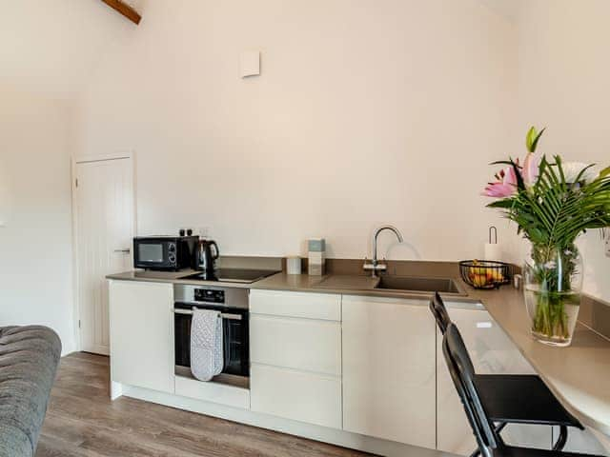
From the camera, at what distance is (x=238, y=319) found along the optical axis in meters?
2.06

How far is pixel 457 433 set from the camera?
5.47 ft

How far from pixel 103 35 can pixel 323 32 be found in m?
2.10

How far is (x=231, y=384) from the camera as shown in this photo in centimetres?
209

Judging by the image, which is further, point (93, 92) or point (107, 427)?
point (93, 92)

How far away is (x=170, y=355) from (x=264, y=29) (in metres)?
2.54

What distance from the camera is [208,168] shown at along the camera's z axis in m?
2.81

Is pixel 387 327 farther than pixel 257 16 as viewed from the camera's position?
No

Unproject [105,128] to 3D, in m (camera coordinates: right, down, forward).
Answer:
(-1.96, -0.99, 3.20)

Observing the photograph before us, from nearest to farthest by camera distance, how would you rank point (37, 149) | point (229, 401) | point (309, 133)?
point (229, 401), point (309, 133), point (37, 149)

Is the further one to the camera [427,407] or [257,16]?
[257,16]

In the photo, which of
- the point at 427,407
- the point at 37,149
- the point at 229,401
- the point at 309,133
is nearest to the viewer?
the point at 427,407

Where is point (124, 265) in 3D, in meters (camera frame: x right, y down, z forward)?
(-1.75, 0.36, 3.16)

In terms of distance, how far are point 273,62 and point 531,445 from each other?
289 cm

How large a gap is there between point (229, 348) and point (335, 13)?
2.47 meters

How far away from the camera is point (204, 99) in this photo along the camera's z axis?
2.80 m

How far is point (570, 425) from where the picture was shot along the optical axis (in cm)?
102

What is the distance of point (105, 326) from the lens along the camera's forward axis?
3.22m

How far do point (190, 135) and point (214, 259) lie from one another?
1134mm

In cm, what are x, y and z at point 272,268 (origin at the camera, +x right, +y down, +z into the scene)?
(-26, 32, 259)

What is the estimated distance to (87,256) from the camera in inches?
130

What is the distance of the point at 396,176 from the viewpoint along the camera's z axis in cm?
229

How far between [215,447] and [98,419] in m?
0.91
